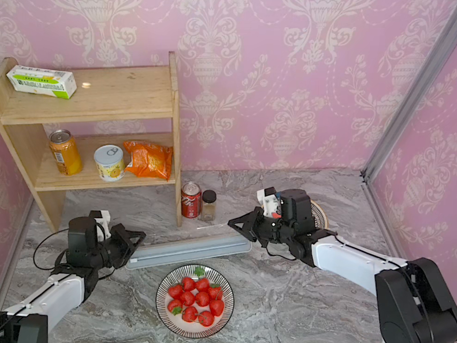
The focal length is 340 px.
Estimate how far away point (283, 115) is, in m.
1.08
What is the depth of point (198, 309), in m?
0.89
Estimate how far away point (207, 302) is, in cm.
89.2
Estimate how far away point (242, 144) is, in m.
1.17
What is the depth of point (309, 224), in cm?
74.6
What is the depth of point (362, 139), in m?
1.15
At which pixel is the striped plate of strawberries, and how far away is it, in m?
(177, 324), 0.872 m
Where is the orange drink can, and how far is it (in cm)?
(66, 150), 85.0 cm
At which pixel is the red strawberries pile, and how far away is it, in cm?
(202, 300), 89.3 cm
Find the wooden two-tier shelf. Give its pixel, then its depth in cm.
(22, 124), 74.1 cm
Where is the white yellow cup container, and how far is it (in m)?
(110, 161), 0.880 m
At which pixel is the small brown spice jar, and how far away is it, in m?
(209, 197), 1.038 m
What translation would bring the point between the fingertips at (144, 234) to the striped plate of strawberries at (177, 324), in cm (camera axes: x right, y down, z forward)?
8.5, 22.6, -2.1
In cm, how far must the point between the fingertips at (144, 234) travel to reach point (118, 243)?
10.5
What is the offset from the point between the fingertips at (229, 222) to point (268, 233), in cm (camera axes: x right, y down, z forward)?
7.9, 2.0, -10.3
